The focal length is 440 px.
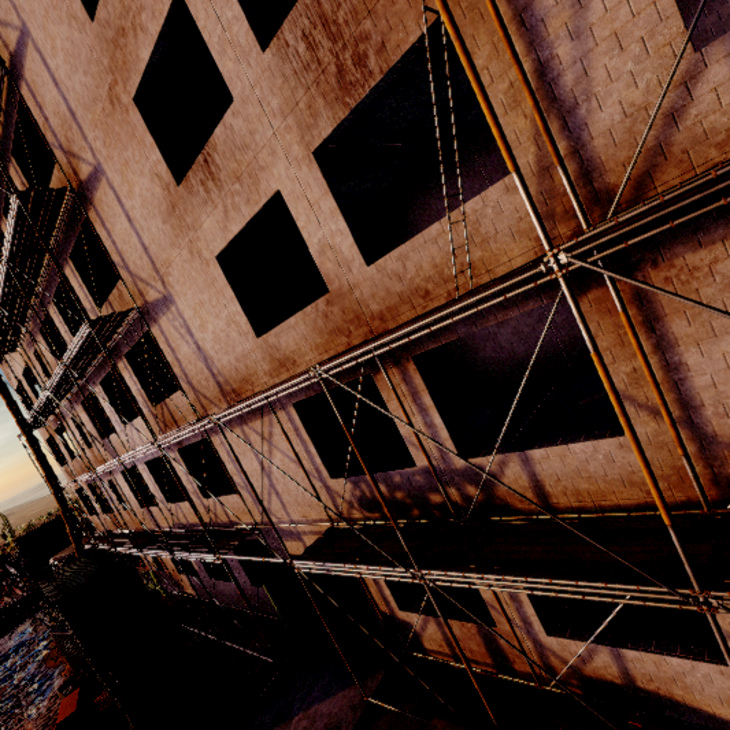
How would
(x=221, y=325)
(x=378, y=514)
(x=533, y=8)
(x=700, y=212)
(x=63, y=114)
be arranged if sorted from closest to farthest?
1. (x=700, y=212)
2. (x=533, y=8)
3. (x=378, y=514)
4. (x=221, y=325)
5. (x=63, y=114)

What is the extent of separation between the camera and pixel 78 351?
14.8m

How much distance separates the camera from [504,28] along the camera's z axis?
5362 mm

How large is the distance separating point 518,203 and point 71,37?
39.0 feet

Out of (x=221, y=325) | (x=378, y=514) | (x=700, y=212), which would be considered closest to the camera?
(x=700, y=212)

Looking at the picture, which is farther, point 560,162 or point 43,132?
point 43,132

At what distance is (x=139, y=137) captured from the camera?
10690mm

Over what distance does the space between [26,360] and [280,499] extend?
21.2 m

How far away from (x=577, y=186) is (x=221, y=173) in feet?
23.2

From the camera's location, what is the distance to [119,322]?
13945mm

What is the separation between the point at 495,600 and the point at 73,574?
16047 mm

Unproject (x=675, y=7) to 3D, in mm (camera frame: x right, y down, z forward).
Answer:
(3079, -3542, 4678)

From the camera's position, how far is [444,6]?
4277 millimetres

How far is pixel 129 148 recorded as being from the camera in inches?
437

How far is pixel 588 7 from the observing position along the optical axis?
5.06 m

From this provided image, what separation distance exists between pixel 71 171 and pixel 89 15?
4586 millimetres

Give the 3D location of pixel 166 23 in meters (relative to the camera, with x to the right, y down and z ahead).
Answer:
(-3.99, -6.77, 8.94)

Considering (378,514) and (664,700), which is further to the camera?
(378,514)

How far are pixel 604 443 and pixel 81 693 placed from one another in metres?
20.2

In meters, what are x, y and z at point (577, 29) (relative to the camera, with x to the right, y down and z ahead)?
(2.35, -3.72, 5.18)

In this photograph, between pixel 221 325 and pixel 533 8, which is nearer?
pixel 533 8

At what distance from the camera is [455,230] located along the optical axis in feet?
22.4

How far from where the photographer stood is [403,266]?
24.8 ft
